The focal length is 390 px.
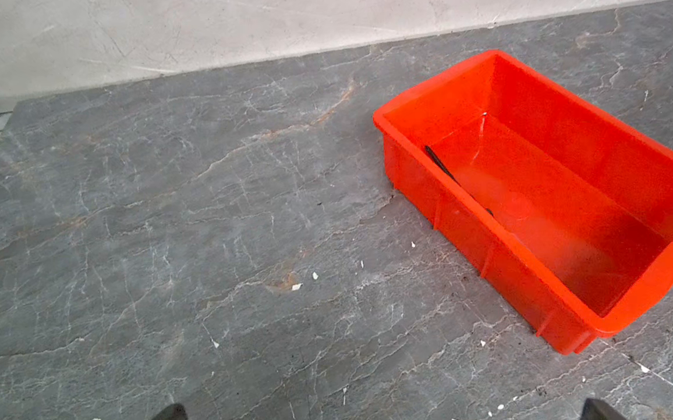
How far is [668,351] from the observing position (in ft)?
0.696

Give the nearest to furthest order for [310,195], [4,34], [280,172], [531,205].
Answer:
[531,205], [310,195], [280,172], [4,34]

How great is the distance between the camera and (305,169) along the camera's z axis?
0.345 metres

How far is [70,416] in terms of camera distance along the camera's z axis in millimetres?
247

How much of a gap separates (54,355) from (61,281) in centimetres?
5.5

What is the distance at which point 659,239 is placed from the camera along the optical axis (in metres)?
0.248

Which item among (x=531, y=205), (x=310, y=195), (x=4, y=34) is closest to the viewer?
(x=531, y=205)

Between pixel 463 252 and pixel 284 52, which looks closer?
pixel 463 252

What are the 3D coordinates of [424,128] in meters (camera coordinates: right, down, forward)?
(0.074, -0.063, 0.315)

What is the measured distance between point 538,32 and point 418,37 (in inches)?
5.66

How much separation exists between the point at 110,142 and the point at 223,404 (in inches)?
10.85

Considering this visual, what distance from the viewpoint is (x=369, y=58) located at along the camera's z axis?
0.445 meters

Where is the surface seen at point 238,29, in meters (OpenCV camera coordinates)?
(-0.101, -0.181, 0.437)

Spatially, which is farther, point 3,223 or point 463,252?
point 3,223

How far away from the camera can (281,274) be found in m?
0.285

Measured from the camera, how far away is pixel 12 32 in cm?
41.9

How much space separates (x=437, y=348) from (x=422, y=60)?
0.312 metres

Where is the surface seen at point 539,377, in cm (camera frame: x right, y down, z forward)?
(12.1, 9.2, 21.6)

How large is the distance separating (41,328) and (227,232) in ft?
0.423

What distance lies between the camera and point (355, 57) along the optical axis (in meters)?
0.447

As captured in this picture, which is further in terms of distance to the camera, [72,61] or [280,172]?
[72,61]

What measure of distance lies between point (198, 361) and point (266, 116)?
0.227 meters

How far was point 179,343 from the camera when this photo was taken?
0.265 meters
